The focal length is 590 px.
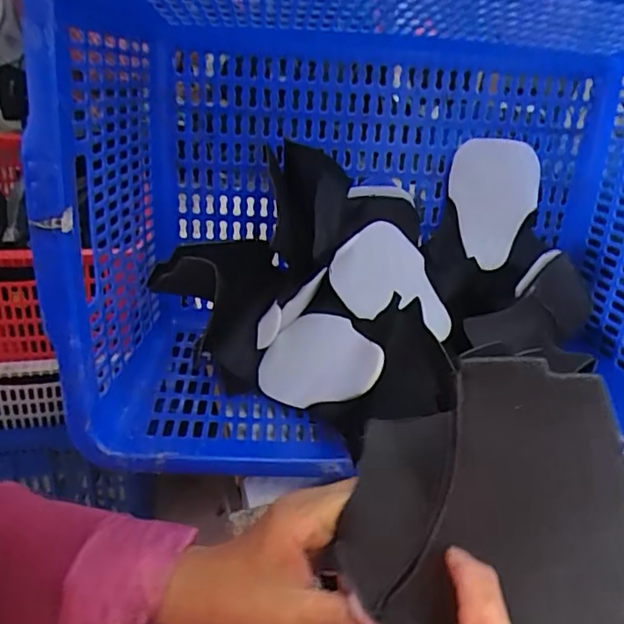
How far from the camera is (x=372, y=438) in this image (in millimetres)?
338

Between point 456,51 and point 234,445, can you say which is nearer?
point 234,445

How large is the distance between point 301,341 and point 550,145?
0.356 meters

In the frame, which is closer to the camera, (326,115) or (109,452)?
(109,452)

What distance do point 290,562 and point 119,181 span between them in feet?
1.221

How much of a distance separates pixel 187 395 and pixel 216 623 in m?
0.295

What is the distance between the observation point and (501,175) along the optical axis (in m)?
0.645

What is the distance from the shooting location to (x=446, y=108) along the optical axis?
630 millimetres

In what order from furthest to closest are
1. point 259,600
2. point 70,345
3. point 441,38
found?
point 441,38 → point 70,345 → point 259,600

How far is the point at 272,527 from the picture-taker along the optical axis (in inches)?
12.21

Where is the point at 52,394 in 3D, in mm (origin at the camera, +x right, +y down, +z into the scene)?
(-416, 132, 941)

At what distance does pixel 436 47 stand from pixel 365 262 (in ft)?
0.787

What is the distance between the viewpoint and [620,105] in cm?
62.2

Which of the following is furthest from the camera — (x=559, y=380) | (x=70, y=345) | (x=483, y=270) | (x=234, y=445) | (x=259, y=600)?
(x=483, y=270)

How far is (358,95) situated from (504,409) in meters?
0.450

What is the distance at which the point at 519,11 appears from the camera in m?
0.486

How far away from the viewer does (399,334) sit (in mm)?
552

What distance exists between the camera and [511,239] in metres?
0.650

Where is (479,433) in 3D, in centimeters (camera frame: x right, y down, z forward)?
(7.4, 5.4, 25.8)

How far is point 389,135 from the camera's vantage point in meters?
0.634

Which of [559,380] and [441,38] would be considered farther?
[441,38]

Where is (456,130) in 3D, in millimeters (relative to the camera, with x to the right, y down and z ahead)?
(152, -191, 617)

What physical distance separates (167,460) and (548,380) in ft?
1.159
